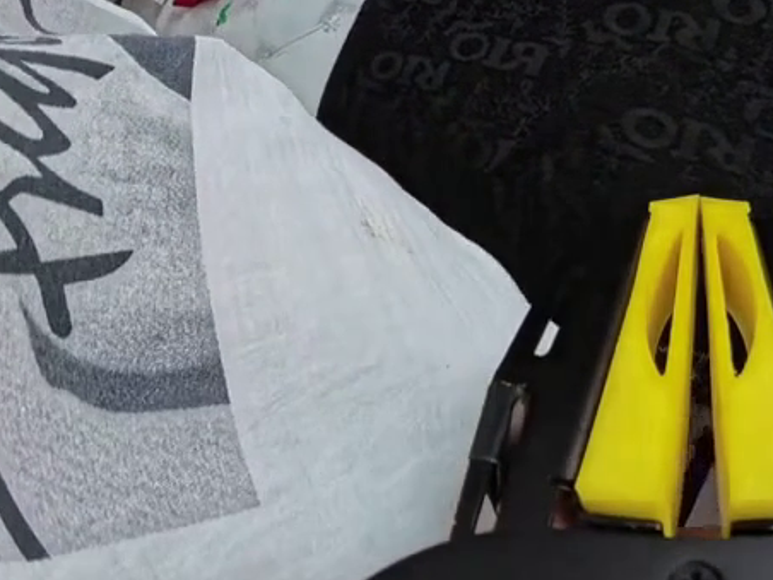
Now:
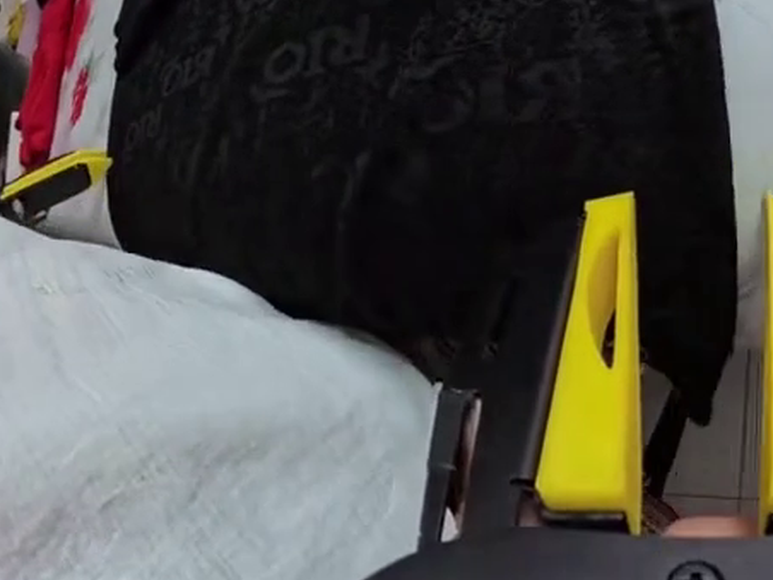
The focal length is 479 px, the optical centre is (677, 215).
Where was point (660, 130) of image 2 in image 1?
out of view
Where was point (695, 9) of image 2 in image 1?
out of view
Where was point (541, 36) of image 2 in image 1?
out of view
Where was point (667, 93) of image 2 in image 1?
out of view
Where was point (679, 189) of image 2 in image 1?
out of view
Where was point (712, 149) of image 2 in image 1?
out of view
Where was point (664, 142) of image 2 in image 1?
out of view
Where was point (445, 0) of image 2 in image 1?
out of view
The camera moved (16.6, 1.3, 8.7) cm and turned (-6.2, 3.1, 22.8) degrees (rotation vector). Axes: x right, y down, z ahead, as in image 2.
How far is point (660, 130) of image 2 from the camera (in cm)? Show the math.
Match in image 1: out of view, so can't triangulate
Depth by eye ≈ 18.4 cm
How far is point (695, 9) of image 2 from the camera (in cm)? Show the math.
Match in image 1: out of view, so can't triangulate
Depth by eye ≈ 18.1 cm
